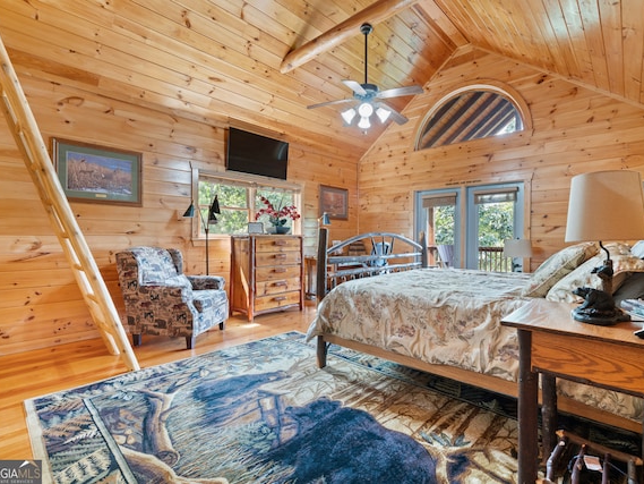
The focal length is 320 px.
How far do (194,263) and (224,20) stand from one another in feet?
9.09

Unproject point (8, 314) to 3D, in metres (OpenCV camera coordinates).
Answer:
(-2.86, 0.66, 3.06)

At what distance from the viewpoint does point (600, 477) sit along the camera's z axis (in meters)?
1.38

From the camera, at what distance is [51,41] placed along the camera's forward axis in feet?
9.60

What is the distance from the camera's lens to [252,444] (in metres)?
1.68

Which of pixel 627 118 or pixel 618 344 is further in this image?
pixel 627 118

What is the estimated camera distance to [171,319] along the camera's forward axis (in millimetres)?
3129

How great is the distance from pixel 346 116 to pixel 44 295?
3.48 meters

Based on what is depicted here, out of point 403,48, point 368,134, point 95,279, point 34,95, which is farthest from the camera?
point 368,134

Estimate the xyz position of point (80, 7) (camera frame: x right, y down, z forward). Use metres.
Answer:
(-2.01, -1.96, 2.78)

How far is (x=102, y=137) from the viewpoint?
355 centimetres

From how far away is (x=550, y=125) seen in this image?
4.17 metres

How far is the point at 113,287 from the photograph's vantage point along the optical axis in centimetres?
364

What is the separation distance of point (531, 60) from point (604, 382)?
4445 millimetres

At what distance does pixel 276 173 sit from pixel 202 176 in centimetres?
114

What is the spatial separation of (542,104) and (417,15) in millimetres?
2025

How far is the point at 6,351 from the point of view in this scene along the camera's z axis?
3.03 m

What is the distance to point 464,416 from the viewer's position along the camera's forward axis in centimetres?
188

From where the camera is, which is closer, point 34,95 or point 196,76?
point 34,95

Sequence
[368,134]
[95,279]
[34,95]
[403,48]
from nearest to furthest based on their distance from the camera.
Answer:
[95,279] < [34,95] < [403,48] < [368,134]

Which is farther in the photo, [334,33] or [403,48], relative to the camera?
[403,48]

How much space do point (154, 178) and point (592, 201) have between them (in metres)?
4.10

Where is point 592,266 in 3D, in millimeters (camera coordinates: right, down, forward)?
(1319, 121, 1544)
